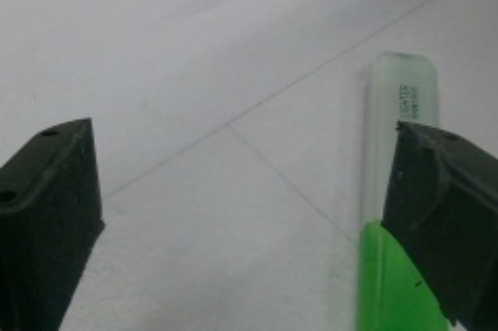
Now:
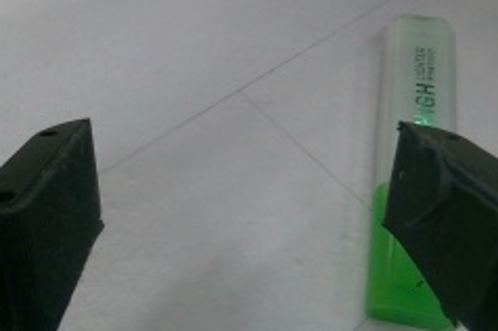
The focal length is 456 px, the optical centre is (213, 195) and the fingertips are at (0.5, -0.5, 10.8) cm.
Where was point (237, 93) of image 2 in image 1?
[225, 127]
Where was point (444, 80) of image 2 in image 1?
[428, 118]
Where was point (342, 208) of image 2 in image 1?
[329, 245]
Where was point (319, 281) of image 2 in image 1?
[308, 320]
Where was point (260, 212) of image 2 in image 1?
[248, 249]
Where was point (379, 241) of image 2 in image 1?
[367, 281]
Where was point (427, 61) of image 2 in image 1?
[411, 99]
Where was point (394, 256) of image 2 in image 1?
[382, 296]
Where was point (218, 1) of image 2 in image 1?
[205, 34]
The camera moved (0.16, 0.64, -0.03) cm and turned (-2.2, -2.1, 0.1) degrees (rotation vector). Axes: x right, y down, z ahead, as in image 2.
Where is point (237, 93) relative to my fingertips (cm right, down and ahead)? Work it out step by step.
In image 1: (225, 127)
Lens distortion: small
Without the rotation = (225, 127) rotated by (2.2, 2.1, -0.1) degrees = (242, 109)
Shift in y = 109 − 93 = 16 px
Pixels from centre = 109 − 195 = -86 px
Depth = (focal length × move down − pixels from centre × move ahead) ÷ shift = (456 × 0.64 − (-86) × (-0.03)) ÷ 16 = (291.84 − 2.58) ÷ 16 = 289.26 ÷ 16 = 18.1 cm
Right of the camera = (x − centre x) × depth ÷ focal length = (237 − 213) × 18.1 ÷ 456 = 1.0 cm
Down from the camera = (y − centre y) × depth ÷ focal length = (93 − 195) × 18.1 ÷ 456 = -4.0 cm
Offset = (right, down, depth) − fingertips = (1.0, -4.0, 18.1) − (0.5, -0.5, 10.8) = (0.5, -3.5, 7.3) cm
If I closed now, would that point be between the fingertips? no
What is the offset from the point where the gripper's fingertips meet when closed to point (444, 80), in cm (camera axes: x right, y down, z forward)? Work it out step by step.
In image 1: (428, 118)
Lens distortion: small
Without the rotation = (428, 118) rotated by (2.2, 2.1, -0.1) degrees = (450, 98)
Shift in y = 98 − 80 = 18 px
Pixels from centre = 98 − 195 = -97 px
Depth = (focal length × move down − pixels from centre × move ahead) ÷ shift = (456 × 0.64 − (-97) × (-0.03)) ÷ 18 = (291.84 − 2.91) ÷ 18 = 288.93 ÷ 18 = 16.1 cm
Right of the camera = (x − centre x) × depth ÷ focal length = (444 − 213) × 16.1 ÷ 456 = 8.2 cm
Down from the camera = (y − centre y) × depth ÷ focal length = (80 − 195) × 16.1 ÷ 456 = -4.1 cm
Offset = (right, down, depth) − fingertips = (8.2, -4.1, 16.1) − (0.5, -0.5, 10.8) = (7.7, -3.6, 5.3) cm
If I closed now, would that point be between the fingertips? no
